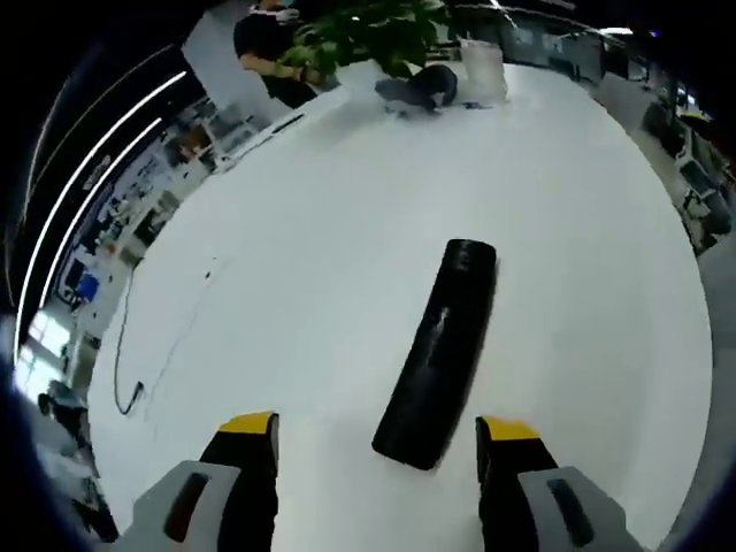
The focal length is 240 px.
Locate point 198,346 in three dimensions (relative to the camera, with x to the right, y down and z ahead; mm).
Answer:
(-203, 57, 212)

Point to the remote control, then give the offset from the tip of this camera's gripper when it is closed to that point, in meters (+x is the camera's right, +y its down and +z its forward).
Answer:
(442,353), offset (0.037, -0.018, 0.007)

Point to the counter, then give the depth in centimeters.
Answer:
[344, 230], 23.0 centimeters

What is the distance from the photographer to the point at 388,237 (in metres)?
0.210

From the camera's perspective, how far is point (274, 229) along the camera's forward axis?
0.887ft

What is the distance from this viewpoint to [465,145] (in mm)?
259

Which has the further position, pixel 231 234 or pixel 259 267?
pixel 231 234

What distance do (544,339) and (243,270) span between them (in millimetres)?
297

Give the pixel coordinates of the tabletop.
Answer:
[311,230]

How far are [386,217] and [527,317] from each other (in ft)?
0.497

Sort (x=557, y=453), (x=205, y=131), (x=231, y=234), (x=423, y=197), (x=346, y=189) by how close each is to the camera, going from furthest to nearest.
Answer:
(x=205, y=131) > (x=231, y=234) > (x=346, y=189) > (x=423, y=197) > (x=557, y=453)

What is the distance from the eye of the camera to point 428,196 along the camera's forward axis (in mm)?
224

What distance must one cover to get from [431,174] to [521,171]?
0.104 metres

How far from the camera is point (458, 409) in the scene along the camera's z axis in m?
0.123

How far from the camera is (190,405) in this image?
17.6 centimetres

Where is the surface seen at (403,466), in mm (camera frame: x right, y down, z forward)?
(13, 101, 118)

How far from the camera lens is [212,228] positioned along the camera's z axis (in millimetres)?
348

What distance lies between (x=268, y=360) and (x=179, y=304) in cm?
22.5

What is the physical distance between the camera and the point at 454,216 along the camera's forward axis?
0.201 meters

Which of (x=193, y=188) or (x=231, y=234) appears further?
(x=193, y=188)
